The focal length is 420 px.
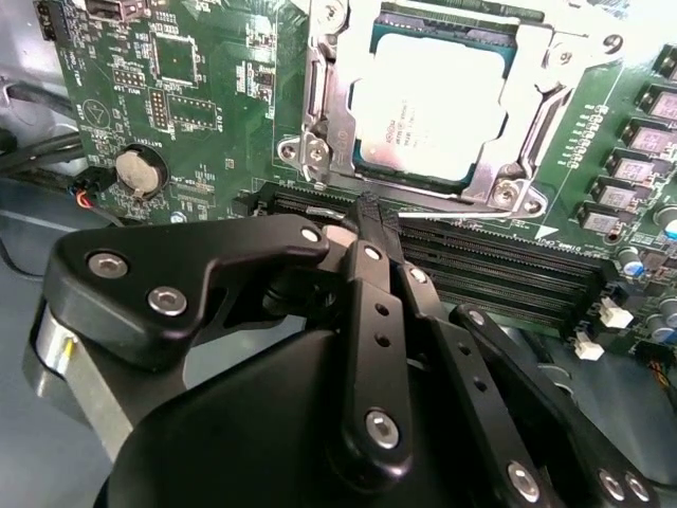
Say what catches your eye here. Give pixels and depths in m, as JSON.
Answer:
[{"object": "cpu", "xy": [427, 101], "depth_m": 0.133}]

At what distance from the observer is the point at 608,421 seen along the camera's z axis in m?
0.162

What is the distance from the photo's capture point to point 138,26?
14.8 centimetres

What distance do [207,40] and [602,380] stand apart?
0.206 metres

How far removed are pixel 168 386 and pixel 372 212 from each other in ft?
0.308

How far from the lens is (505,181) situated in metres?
0.146

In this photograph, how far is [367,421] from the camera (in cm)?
6.3

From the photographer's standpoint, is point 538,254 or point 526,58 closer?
point 526,58

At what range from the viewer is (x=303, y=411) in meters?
0.069

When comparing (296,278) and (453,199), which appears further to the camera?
(453,199)

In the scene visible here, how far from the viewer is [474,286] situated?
0.592 feet

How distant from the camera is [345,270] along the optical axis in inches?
4.29

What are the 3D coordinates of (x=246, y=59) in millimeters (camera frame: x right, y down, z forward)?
(-31, -67, 146)

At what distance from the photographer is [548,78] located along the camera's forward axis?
124 mm

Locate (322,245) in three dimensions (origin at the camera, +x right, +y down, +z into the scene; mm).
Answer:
(-4, -2, 111)

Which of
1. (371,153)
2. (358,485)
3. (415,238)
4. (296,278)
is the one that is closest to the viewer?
(358,485)

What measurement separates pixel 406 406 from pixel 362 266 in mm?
44

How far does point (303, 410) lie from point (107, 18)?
140 mm
